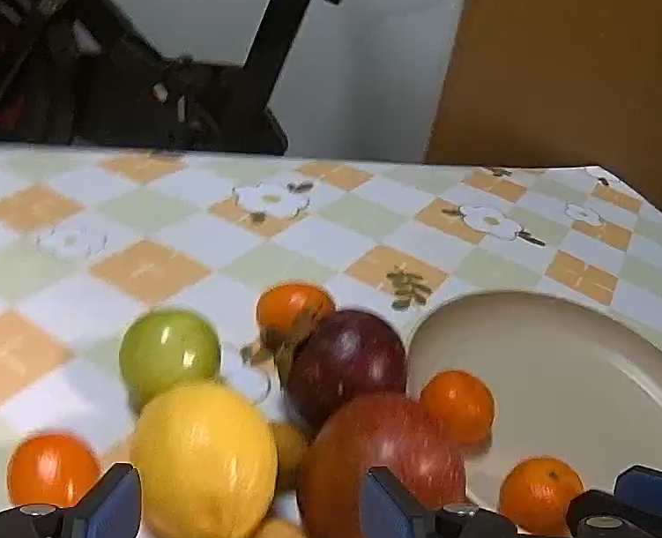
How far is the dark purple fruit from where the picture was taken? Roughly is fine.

approximately 11 inches

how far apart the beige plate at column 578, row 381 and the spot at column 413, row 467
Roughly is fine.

approximately 7 inches

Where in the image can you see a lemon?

column 204, row 465

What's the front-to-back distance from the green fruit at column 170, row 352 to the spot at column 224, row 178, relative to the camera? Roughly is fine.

approximately 9 inches

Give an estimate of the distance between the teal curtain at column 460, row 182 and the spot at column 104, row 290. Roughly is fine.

This photo doesn't show any teal curtain.

